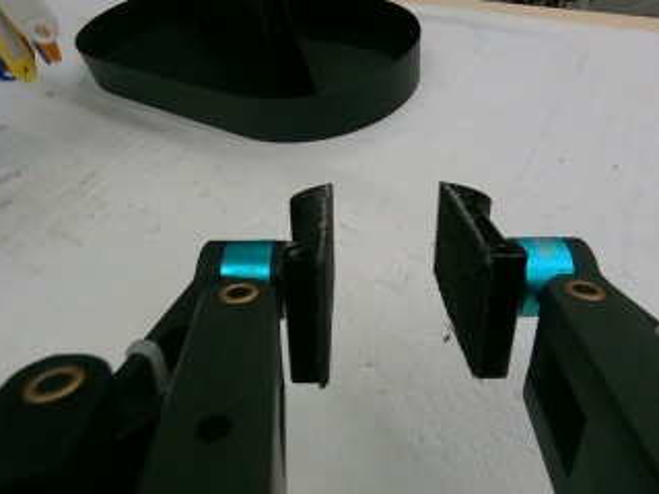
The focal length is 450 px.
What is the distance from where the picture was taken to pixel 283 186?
0.249m

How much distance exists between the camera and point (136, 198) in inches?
10.25

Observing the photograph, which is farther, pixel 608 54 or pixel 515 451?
pixel 608 54

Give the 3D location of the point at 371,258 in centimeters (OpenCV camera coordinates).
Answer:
(2.0, 0.5, 20.4)

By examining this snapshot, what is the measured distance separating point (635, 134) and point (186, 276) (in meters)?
0.247

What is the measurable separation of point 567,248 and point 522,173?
0.157m

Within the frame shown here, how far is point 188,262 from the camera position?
0.719 ft

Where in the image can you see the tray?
[254,87]

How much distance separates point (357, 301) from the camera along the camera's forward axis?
189 mm

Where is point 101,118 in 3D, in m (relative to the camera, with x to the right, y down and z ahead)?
(-0.166, -0.094, 0.334)

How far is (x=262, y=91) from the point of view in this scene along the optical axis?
0.323 meters

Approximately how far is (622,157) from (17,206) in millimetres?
342

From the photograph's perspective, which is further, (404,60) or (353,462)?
(404,60)

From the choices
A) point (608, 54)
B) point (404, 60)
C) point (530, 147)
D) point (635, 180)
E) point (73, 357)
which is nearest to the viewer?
point (73, 357)

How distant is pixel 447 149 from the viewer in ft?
0.819

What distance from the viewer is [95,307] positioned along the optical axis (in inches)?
8.21

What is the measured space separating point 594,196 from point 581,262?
152mm

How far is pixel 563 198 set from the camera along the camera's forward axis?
211mm
